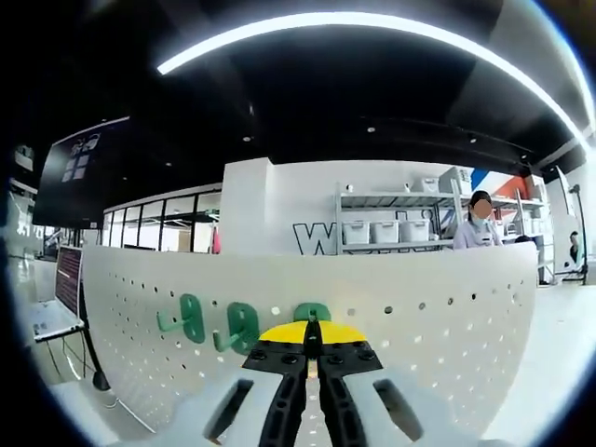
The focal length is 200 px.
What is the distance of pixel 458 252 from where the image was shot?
0.115 m

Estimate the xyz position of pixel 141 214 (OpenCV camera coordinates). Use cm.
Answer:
(-444.7, -37.3, 380.0)

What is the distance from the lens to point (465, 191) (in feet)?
6.631

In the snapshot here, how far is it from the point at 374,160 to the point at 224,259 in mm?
3087

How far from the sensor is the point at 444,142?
7.519 ft

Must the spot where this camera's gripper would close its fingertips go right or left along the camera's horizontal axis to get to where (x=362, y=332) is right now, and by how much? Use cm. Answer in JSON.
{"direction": "right", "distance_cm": 2.5}

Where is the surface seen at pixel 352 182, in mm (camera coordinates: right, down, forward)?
(628, -662, 2758)

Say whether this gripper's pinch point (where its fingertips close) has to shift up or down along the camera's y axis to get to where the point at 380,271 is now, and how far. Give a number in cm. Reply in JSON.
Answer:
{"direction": "up", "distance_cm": 2.7}

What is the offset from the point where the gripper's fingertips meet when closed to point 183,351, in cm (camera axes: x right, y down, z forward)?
(-12.8, 5.9, 0.1)

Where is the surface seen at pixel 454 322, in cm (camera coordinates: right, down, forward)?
(11.1, 7.2, 10.7)

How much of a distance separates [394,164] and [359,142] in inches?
25.35

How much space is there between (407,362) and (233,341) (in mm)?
130

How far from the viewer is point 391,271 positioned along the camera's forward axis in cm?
12.0

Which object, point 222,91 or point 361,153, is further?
point 361,153

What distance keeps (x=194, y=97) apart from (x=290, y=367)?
262.6cm

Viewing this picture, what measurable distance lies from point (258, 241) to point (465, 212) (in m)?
3.066

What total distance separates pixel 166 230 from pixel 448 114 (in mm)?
5658

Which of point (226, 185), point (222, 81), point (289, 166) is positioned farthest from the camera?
point (289, 166)

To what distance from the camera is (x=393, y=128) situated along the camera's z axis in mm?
2262

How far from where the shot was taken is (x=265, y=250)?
255.4 cm

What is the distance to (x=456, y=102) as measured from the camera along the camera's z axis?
1575 mm

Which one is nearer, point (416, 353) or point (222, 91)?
point (416, 353)

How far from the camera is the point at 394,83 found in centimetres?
159.4

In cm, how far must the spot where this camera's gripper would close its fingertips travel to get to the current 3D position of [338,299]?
1.4

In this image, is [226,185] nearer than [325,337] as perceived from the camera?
No

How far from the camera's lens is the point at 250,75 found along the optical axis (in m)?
1.577

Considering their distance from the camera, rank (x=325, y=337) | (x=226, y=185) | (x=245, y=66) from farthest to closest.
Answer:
1. (x=226, y=185)
2. (x=245, y=66)
3. (x=325, y=337)
